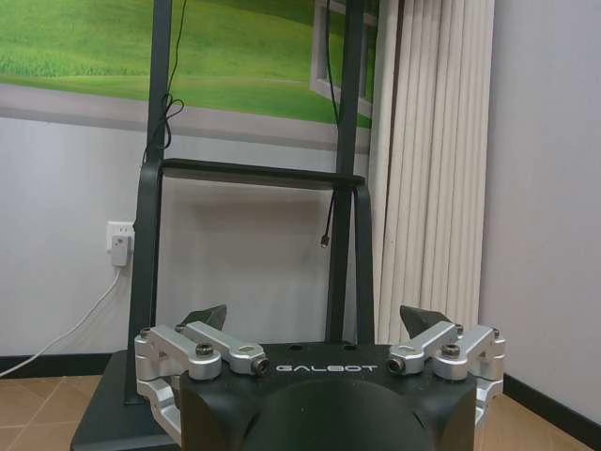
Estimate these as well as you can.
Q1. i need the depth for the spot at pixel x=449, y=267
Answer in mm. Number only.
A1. 893

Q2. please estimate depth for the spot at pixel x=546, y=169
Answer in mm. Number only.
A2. 785

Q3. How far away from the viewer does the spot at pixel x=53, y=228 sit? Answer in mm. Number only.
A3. 774

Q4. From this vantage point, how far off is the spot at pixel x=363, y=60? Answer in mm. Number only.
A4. 936

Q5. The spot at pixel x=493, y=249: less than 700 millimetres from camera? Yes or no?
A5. no

